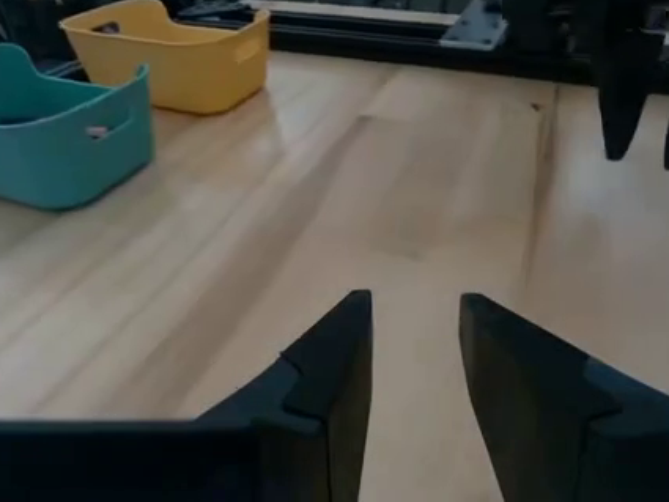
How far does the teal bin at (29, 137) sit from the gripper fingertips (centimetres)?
about 24.2 cm
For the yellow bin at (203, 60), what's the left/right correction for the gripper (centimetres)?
left: 13.0 cm
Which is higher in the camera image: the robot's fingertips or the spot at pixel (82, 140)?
the spot at pixel (82, 140)
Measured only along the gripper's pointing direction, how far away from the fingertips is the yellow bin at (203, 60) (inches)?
about 11.5 in
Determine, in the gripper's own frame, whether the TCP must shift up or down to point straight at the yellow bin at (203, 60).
up
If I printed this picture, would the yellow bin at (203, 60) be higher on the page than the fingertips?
yes
